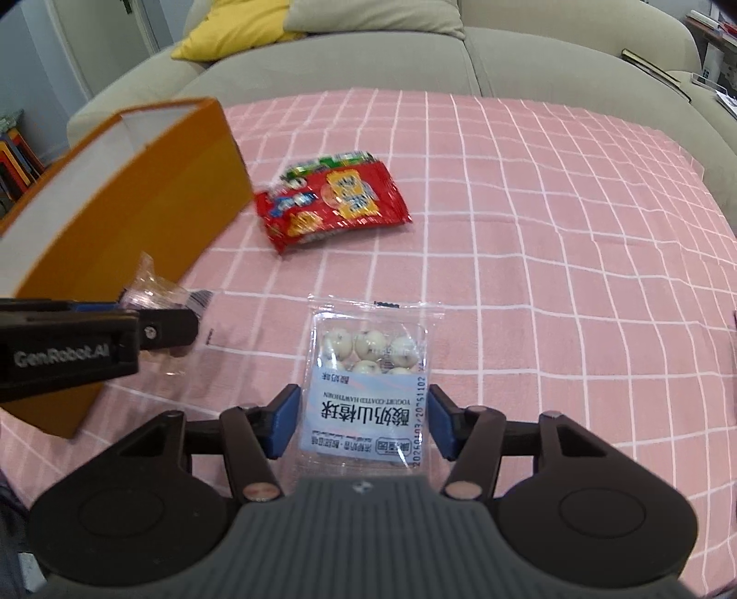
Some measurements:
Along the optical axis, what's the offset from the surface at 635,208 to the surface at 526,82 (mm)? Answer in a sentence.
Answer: The surface at 526,82 is farther by 192 mm.
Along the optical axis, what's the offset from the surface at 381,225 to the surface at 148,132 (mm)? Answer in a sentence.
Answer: The surface at 148,132 is farther by 42 mm.
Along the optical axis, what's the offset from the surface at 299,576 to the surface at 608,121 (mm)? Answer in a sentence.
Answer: The surface at 608,121 is farther by 345 mm.
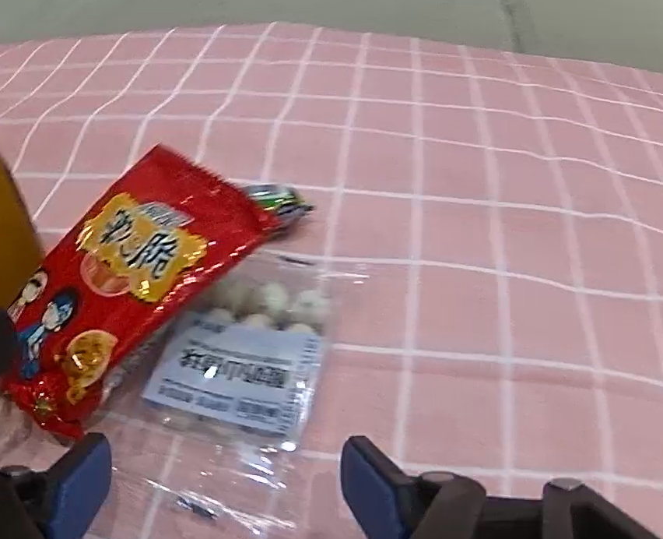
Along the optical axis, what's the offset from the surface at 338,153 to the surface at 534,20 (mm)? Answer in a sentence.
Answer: The surface at 534,20 is farther by 173 mm.
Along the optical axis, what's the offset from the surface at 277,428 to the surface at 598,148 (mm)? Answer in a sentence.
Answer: The surface at 598,148 is farther by 139 mm.
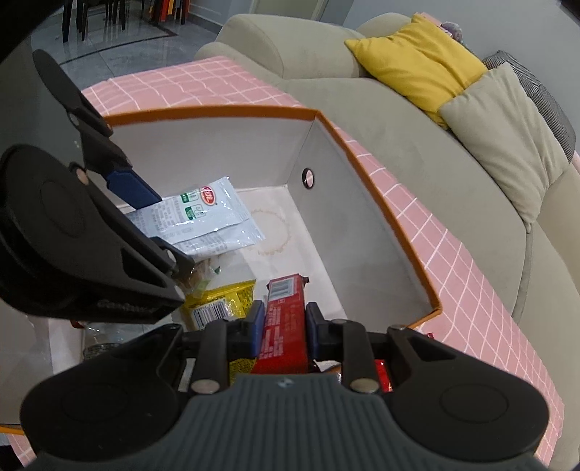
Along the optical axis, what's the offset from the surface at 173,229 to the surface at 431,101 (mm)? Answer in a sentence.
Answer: The surface at 431,101 is farther by 453 mm.
